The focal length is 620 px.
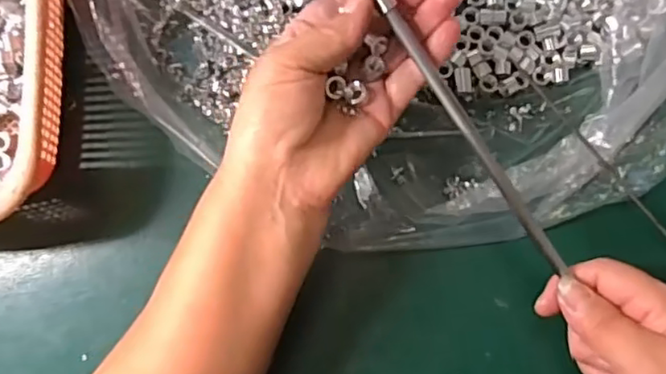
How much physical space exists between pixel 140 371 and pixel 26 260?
0.446 ft

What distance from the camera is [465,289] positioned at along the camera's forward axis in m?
0.387

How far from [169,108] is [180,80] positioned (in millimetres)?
20

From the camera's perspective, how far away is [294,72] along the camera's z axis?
0.305 m

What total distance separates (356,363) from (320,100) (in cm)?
17.1

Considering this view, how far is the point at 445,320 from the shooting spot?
387 mm

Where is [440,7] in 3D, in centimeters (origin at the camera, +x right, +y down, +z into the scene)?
(5.7, -9.4, 32.5)

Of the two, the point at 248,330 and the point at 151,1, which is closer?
the point at 248,330

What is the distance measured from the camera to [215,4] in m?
0.406

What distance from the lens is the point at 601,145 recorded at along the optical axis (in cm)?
37.5

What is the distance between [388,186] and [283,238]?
0.101 meters

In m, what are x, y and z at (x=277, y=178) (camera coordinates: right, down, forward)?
(-0.027, -0.004, 0.311)

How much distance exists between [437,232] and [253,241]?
0.123 meters

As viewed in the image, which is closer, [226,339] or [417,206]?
[226,339]

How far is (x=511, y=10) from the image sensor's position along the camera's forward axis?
39.6 centimetres

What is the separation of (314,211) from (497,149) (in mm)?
143

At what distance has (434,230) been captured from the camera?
1.243 ft

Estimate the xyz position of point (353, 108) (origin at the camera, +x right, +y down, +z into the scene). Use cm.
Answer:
(1.2, -4.2, 33.4)

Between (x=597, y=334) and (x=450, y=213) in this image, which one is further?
(x=450, y=213)

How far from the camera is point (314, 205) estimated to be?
318 mm

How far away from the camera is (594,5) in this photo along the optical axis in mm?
391
